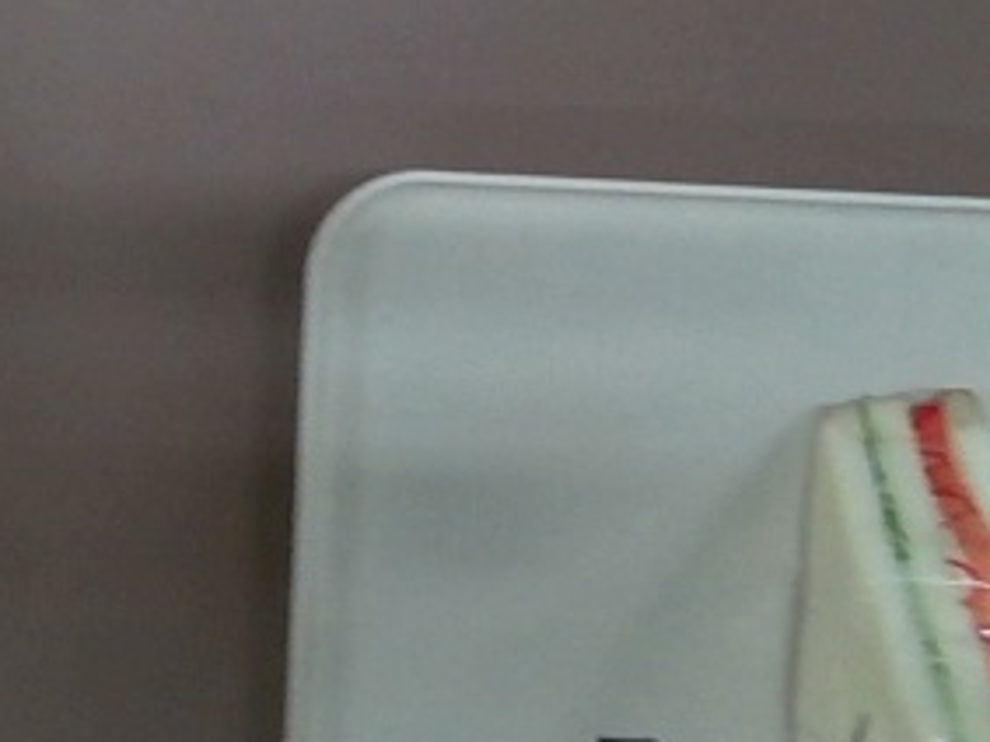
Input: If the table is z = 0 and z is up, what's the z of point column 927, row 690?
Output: It's 7.0 cm up.
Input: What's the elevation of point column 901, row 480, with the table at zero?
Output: It's 2.2 cm up.
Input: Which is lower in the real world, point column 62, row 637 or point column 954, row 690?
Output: It's point column 62, row 637.
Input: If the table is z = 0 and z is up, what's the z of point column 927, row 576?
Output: Its height is 4.7 cm.
